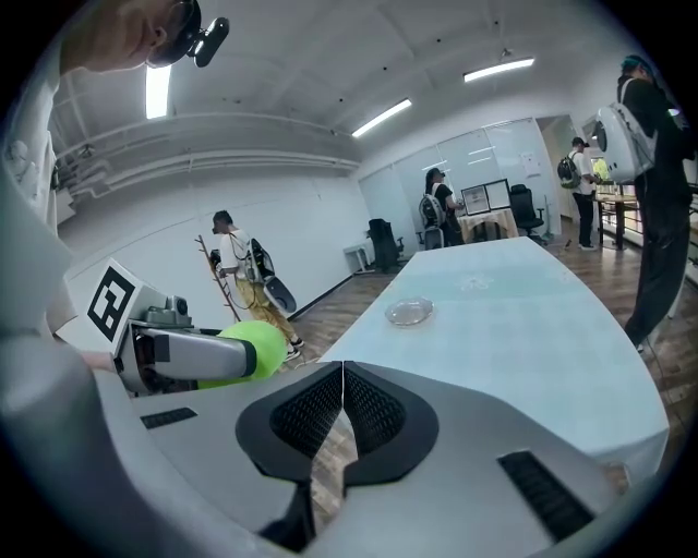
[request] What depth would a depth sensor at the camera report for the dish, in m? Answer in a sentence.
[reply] The dish lies at roughly 0.53 m from the camera.
